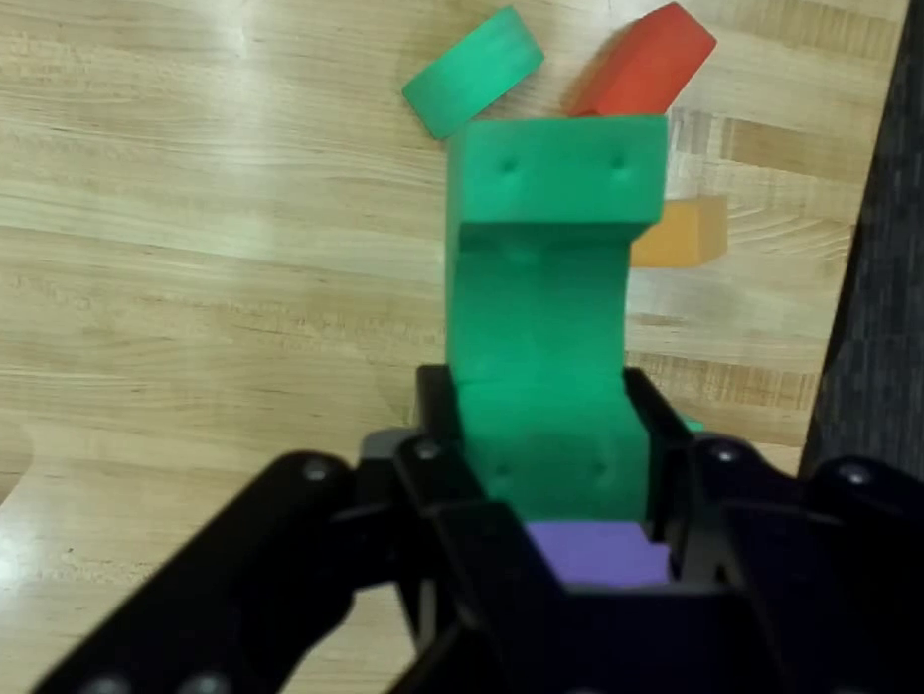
Operator: I'm curious how wide the green curved block at [492, 59] is.
Robot: 3.6 cm
Operator: Planning a pinch grasp on the green notched block at [557, 180]: how wide is it?
Robot: 3.8 cm
Operator: Next: overall length of the green notched block at [557, 180].
Robot: 7.7 cm
Operator: Measure the green curved block at [492, 59] to the green notched block at [557, 180], straight line.
Robot: 28.1 cm
Operator: How long is it, the green curved block at [492, 59]?
Robot: 7.5 cm
Operator: Which is nearer to us in this shot, the green curved block at [492, 59] or the green notched block at [557, 180]?
Robot: the green notched block
